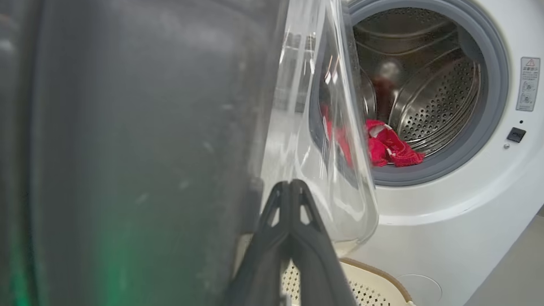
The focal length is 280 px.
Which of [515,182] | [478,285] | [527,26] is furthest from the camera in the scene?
[478,285]

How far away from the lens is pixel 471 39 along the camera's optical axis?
0.37m

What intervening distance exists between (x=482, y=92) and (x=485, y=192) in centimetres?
17.0

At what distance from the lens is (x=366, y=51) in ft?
2.18

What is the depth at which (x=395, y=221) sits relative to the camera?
0.51 m

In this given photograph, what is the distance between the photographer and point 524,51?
342 millimetres

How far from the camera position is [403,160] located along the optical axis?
0.52 metres

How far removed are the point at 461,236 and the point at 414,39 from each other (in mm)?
430

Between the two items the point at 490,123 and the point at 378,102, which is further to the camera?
the point at 378,102

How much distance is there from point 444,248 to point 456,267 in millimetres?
53

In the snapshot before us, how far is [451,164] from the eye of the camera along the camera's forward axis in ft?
1.45

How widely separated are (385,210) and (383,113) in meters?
0.31

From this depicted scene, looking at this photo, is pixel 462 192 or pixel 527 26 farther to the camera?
pixel 462 192

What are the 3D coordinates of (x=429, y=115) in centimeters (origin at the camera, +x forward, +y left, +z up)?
(67.4, -40.8, 9.5)

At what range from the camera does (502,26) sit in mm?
338

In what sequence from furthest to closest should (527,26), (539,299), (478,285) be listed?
(539,299)
(478,285)
(527,26)

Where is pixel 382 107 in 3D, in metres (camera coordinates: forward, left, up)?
(0.716, -0.299, 0.122)

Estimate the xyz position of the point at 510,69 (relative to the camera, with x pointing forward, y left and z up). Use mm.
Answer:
(361, -349, 122)

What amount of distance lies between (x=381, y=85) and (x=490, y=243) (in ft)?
1.40

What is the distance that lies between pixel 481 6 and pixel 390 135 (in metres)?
0.27

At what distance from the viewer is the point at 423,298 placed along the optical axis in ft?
1.84

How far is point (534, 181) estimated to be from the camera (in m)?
0.39

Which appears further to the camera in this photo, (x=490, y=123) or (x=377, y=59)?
(x=377, y=59)
